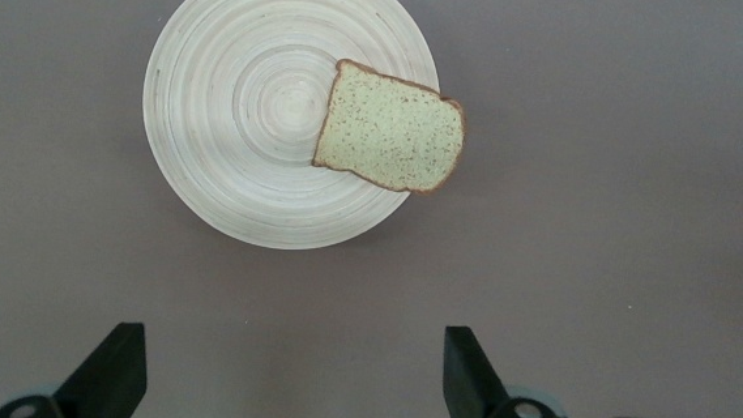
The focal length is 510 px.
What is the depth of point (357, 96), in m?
0.51
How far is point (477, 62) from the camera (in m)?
0.54
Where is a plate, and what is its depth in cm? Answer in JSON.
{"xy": [242, 65], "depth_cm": 52.7}
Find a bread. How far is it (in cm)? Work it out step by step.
Position in the image: (391, 131)
Opposite edges: (328, 111), (460, 154)
Size in the image = sqrt((460 - 328)^2 + (154 - 111)^2) = 139 px
Physical size ≈ 13.8 cm
Depth = focal length * physical size / size in the image = 510 * 13.8 / 139 = 50.6 cm
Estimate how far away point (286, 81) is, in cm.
53.4
